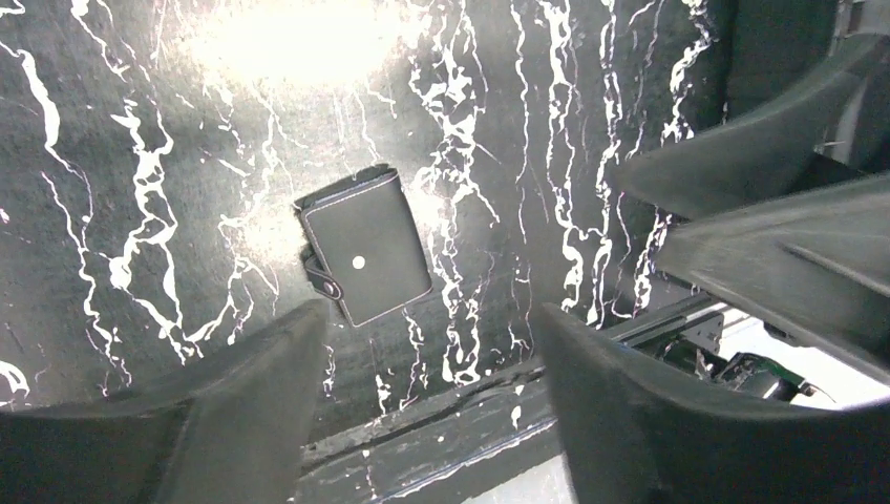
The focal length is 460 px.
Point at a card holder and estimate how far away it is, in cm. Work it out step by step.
Pixel: (365, 261)
Endpoints: (338, 181), (382, 314)
Span in the image = sqrt((382 - 338)^2 + (314 - 181)^2) = 140 px
Physical span: about 10.9 cm
Distance from the camera = focal length * physical span / span in the image = 460 * 10.9 / 140 = 35.8 cm
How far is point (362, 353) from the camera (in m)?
0.384
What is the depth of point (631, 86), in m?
0.424
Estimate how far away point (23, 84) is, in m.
0.241
